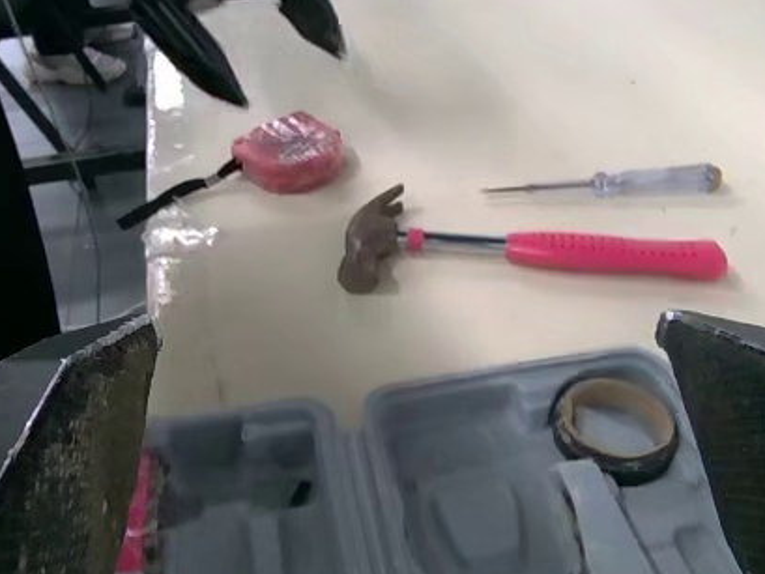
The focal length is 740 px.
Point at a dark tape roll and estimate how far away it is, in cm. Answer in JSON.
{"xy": [597, 391], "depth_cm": 27.5}
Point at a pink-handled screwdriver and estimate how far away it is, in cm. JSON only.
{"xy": [698, 260], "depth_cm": 33.4}
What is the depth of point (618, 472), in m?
0.25
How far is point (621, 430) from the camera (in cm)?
26.5
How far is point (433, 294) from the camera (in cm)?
34.4
